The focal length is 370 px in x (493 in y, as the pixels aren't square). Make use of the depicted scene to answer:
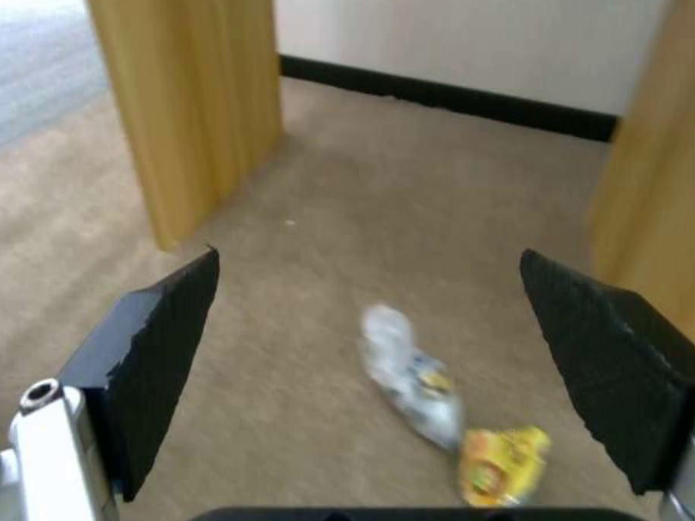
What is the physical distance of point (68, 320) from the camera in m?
0.589

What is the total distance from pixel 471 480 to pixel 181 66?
25.15 inches

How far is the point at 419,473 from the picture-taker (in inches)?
18.31

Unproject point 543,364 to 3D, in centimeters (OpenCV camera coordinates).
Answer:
(29.5, 11.8, 56.3)

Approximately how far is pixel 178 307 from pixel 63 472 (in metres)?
0.042

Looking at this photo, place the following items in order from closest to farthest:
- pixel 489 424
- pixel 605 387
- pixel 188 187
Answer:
pixel 605 387 → pixel 489 424 → pixel 188 187

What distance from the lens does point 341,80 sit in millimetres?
1091

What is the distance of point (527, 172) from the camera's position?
2.871ft

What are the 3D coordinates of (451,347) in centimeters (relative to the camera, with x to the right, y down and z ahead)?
(16.1, 10.2, 57.9)

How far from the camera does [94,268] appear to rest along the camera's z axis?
2.156ft

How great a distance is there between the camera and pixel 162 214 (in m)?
0.655

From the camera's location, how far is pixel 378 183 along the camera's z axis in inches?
32.86

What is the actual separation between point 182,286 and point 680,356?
0.383 ft

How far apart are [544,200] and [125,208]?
2.900ft

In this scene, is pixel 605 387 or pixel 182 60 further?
pixel 182 60

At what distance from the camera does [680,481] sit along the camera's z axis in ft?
0.243

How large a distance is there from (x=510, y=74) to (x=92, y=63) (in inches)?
50.10

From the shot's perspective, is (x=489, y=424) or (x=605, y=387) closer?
(x=605, y=387)

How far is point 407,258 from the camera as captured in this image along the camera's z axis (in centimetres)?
69.4

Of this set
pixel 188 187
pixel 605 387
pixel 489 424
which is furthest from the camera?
pixel 188 187

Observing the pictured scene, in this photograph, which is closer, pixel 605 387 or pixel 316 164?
pixel 605 387

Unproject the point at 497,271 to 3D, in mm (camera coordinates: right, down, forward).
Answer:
(271, 16, 677)

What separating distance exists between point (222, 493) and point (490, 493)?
1.037ft
